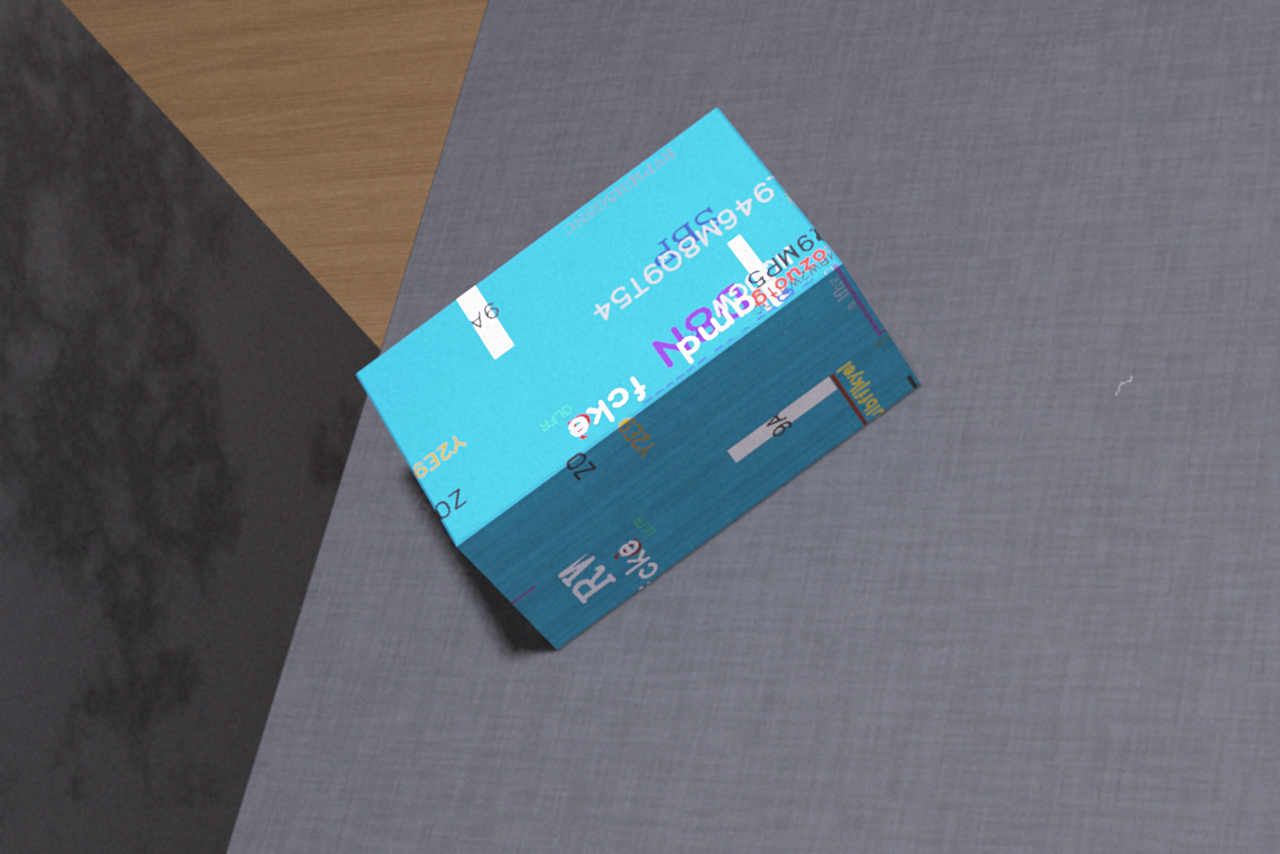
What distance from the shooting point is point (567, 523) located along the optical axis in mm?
802

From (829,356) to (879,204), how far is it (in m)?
0.088

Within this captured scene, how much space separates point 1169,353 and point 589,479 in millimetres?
169

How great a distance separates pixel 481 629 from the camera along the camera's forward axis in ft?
2.802

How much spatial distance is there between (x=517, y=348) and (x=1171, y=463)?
0.189m

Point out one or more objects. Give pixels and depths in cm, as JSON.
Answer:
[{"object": "box", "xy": [635, 380], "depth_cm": 79.0}]

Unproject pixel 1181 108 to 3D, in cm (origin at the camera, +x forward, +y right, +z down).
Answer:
(84.4, 16.3, -9.6)

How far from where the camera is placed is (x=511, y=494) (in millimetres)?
788

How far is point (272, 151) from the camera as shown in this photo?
2.262 metres

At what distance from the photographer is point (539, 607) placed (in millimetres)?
820

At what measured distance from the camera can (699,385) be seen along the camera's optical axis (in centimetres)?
78.8

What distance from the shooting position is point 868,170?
2.898ft

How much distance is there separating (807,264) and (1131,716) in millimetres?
153

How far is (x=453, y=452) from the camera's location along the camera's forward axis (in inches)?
31.68

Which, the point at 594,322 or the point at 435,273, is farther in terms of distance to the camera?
the point at 435,273

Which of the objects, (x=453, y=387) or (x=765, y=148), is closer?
(x=453, y=387)

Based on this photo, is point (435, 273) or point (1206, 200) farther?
point (435, 273)

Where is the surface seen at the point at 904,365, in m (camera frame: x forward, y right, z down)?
(0.822, 0.077, -0.018)
